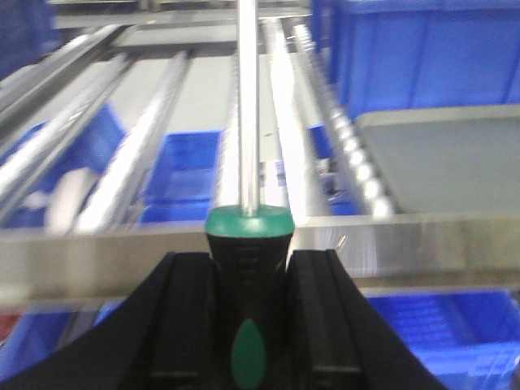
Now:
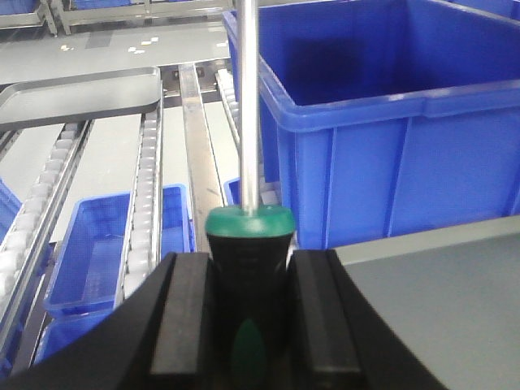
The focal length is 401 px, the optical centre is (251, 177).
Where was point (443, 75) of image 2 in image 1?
hidden
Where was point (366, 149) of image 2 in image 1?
[402, 34]
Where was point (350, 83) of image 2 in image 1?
hidden
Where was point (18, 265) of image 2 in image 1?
[156, 116]
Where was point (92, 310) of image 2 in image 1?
[177, 202]
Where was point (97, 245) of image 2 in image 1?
[176, 174]
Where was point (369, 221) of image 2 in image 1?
[400, 96]
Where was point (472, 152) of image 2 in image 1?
[479, 46]
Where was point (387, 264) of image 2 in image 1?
[409, 125]
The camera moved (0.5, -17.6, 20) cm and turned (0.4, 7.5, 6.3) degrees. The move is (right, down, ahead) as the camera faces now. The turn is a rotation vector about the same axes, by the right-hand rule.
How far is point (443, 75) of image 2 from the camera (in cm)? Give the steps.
Same point in image 1: hidden, so can't triangulate
Depth ≈ 64.8 cm
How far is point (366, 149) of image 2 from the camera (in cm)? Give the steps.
Same point in image 1: (402, 34)
Lens distortion: small
Without the rotation = (402, 34) rotated by (-0.4, -7.5, -6.3) degrees = (329, 30)
Shift in y = 30 - 149 = -119 px
Pixels from centre = 30 - 177 = -147 px
Depth = (focal length · move down - pixels from centre · move ahead) / shift = (401 · (-17.6) - (-147) · 20) / (-119) = (-7057.6 - (-2940)) / (-119) = -4117.6 / (-119) = 34.6 cm
